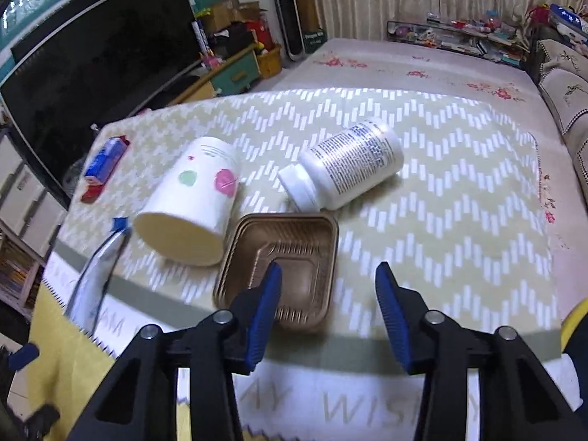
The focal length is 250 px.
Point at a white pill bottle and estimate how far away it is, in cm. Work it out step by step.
Position in the image: (347, 167)
Edges: (327, 138), (359, 196)
Size in the image = √((359 − 327)² + (196 − 138)²) = 66 px
Physical size ≈ 4.4 cm
Depth = focal length × physical size ÷ size in the image = 250 × 4.4 ÷ 66 = 16.7 cm
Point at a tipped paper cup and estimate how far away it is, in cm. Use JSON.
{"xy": [194, 208], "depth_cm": 13.4}
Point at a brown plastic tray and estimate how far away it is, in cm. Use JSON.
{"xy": [289, 250], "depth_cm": 16.3}
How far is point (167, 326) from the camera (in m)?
0.143
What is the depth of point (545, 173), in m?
0.794
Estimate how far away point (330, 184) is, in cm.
15.6
